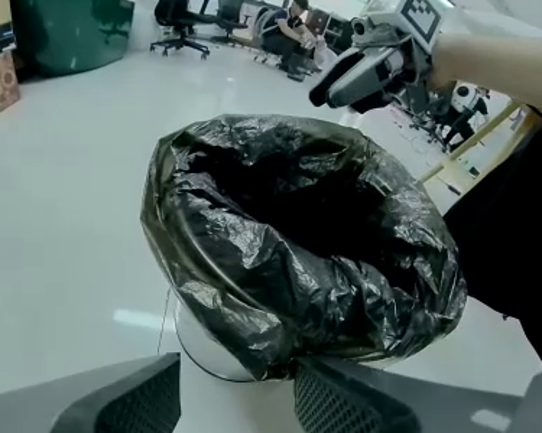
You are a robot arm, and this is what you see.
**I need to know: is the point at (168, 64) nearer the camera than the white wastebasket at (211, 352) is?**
no

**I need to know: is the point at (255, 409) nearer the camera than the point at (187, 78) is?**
yes

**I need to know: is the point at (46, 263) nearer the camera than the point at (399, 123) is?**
yes

